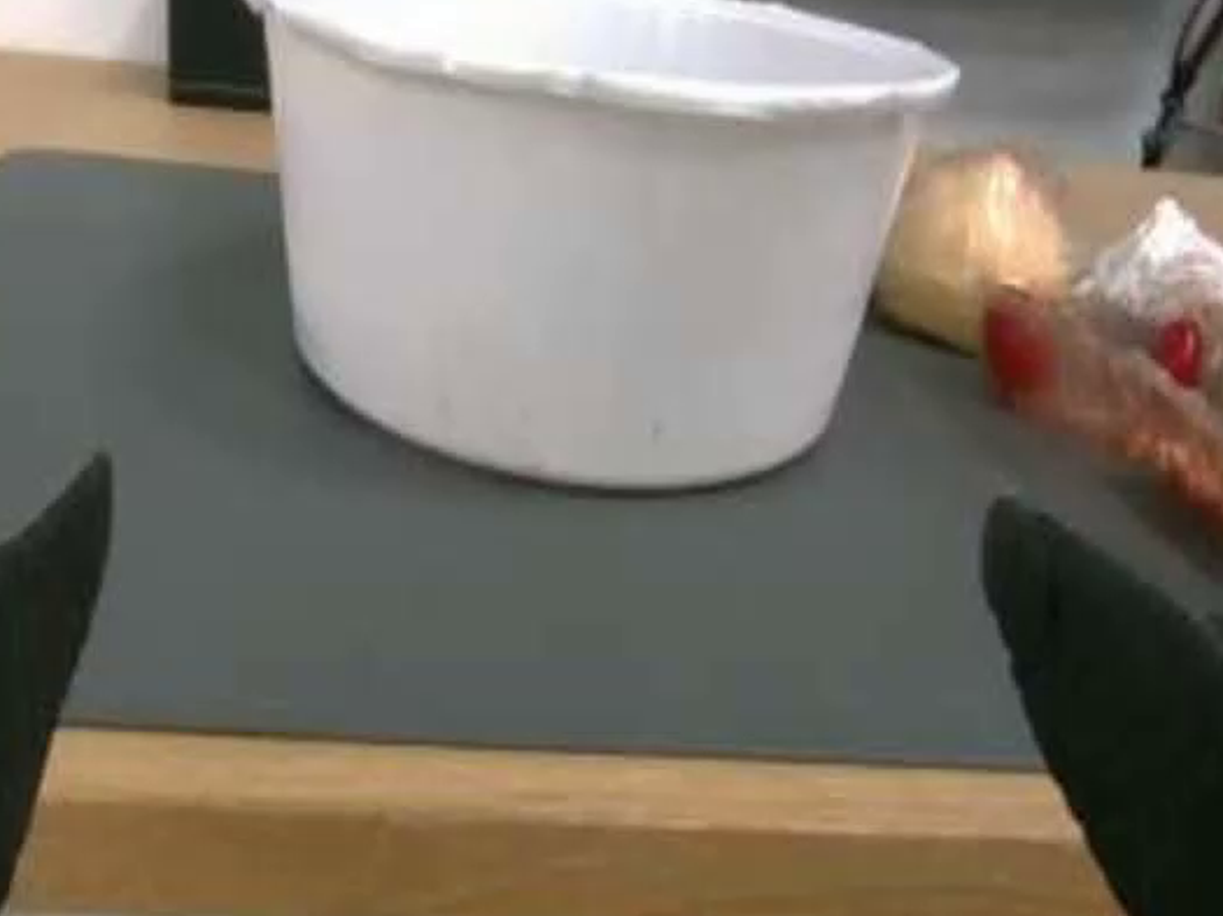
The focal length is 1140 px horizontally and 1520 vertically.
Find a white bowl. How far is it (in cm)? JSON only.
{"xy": [592, 203], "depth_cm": 29.6}
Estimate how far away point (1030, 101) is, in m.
3.050
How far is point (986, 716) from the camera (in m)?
0.275
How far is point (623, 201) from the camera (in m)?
0.297
